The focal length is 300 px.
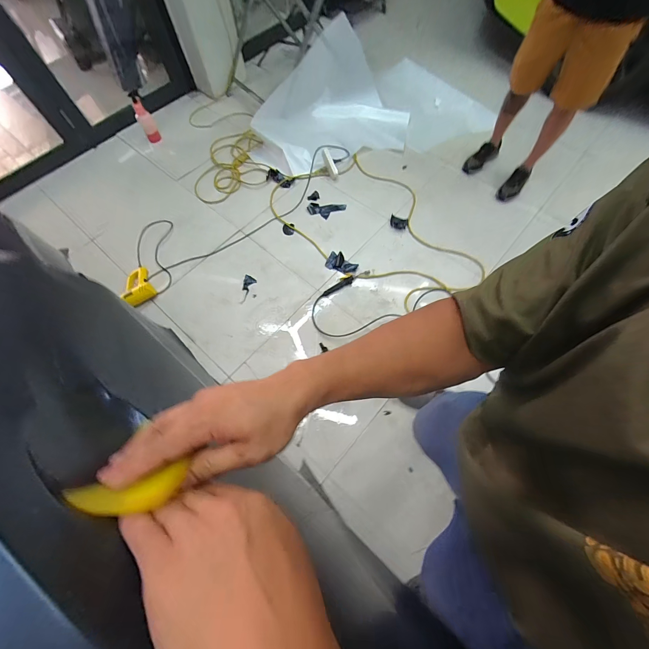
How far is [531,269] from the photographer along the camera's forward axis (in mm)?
267

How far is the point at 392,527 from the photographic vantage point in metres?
1.123

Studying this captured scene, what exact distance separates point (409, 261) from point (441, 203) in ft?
1.732

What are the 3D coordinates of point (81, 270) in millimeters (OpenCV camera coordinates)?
(-1434, -320, 1768)

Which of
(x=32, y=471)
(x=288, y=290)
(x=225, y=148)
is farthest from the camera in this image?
(x=225, y=148)

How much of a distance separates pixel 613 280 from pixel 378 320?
120.0 cm

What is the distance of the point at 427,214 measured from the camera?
5.873 feet

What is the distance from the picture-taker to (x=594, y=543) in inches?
7.89

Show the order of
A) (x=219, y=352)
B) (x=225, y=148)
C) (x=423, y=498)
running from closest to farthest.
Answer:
(x=423, y=498)
(x=219, y=352)
(x=225, y=148)

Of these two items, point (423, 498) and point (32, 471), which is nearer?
point (32, 471)

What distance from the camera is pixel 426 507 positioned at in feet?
3.773

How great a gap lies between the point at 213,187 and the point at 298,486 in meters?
1.888

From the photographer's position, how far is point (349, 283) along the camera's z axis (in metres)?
1.552

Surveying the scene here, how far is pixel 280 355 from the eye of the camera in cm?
139.2

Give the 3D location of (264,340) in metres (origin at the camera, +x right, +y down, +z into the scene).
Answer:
(-0.289, 0.075, 1.450)

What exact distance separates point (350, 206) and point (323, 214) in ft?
0.548

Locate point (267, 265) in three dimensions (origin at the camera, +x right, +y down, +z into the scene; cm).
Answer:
(-30.9, -31.8, 161.8)

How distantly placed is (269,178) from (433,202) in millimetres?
1030

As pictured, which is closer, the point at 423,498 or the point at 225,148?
the point at 423,498

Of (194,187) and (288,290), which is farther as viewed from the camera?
(194,187)

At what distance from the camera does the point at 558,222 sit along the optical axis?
1.768 meters

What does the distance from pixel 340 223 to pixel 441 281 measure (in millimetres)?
659

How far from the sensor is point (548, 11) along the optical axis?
1201 millimetres
